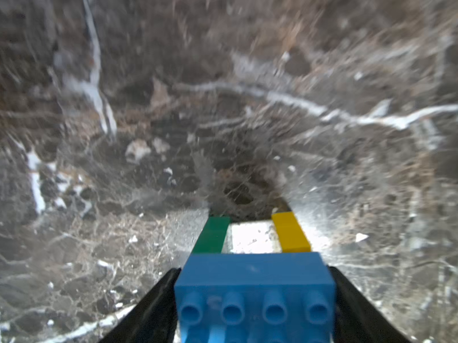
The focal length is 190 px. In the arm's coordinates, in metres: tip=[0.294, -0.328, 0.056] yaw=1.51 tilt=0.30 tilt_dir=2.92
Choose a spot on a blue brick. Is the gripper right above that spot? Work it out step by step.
Blue brick: at (254, 285)
Going straight down, the gripper lands at: (247, 232)
Gap right in the image ≈ 0.000 m
Gap up in the image ≈ 0.011 m (measured in the arm's xy plane; from this camera angle, the point appears below the landing spot)
Image right, in the arm's axes = (cos(yaw), sin(yaw)) = (cos(1.51), sin(1.51)) = (0.061, 0.998)
Image up, in the arm's axes = (-sin(yaw), cos(yaw)) = (-0.998, 0.061)
Move = gap right × image right + gap up × image up = 0.000 × (0.061, 0.998) + 0.011 × (-0.998, 0.061) = (-0.011, 0.001) m
New position = tip + move = (0.294, -0.328) + (-0.011, 0.001) = (0.283, -0.327) m
Length of the move = √((-0.011)² + 0.001²) = 0.011 m
Lined up (within 0.02 m)? 0.011 < 0.02, so yes
